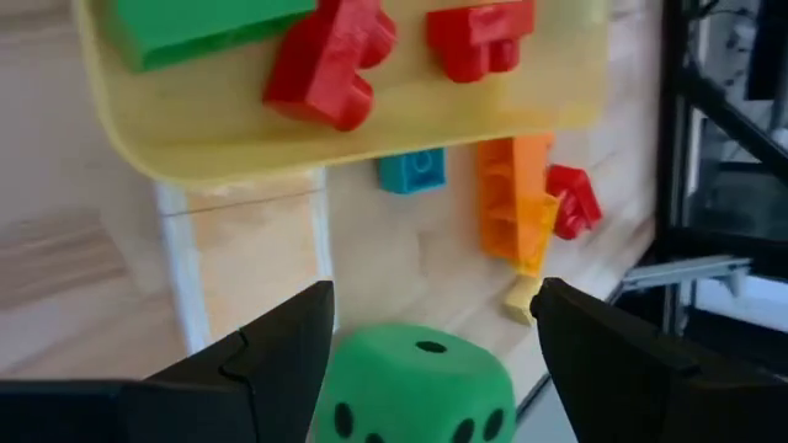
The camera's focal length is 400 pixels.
the move, not forward, that aims the claw at the red block at (474, 35)? -> 3.0 cm to the right and 7.8 cm up.
how far up or down should you move the gripper, in its own frame, to line up on the yellow tray at (195, 131)? -> 3.7 cm up.
Along the gripper's forward direction, how far do the fingertips have left to the small green block at (165, 31)? -> 3.7 cm.
How far must I translate sideways so my jaws align with the small green block at (165, 31)? -> 8.1 cm to the left.
What's the along-axis gap between the gripper tips and the teal block at (411, 172)? -> 11.7 cm.
Which way should you move, and how far in each direction, so you point directly at the teal block at (411, 172)? -> 0.3 cm to the left and 0.8 cm up.
Looking down the gripper's axis, how far ahead of the tips is the yellow tray at (195, 131)? -> 6.4 cm.
How far to the side of the end effector does the yellow tray at (195, 131) lie? -> 9.1 cm to the left.
